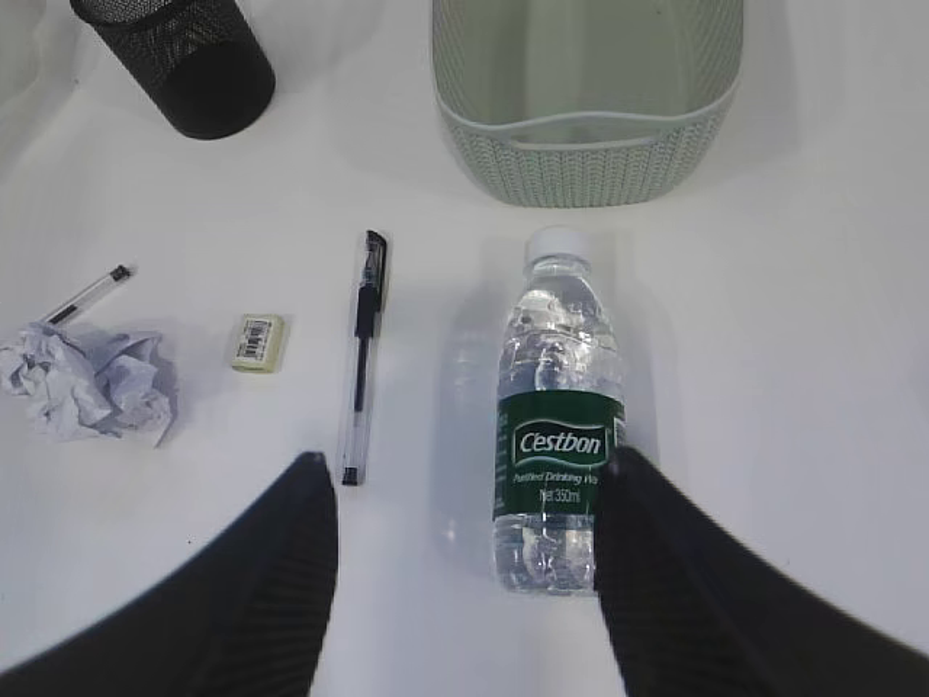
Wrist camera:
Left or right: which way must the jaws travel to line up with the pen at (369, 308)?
left
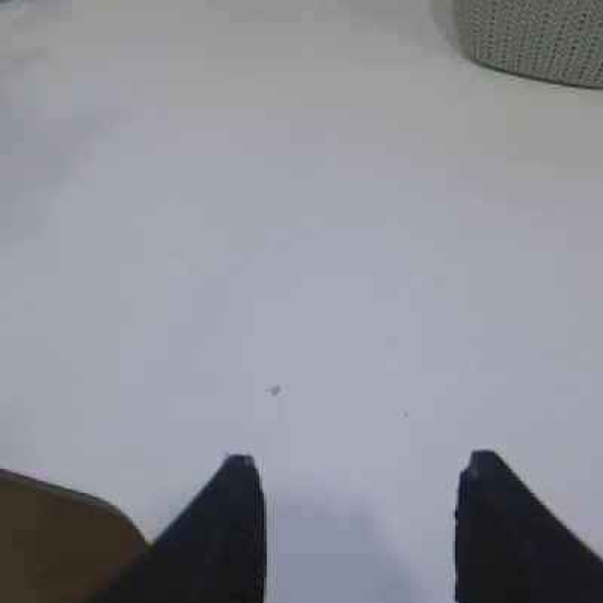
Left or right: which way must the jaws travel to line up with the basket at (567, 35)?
right
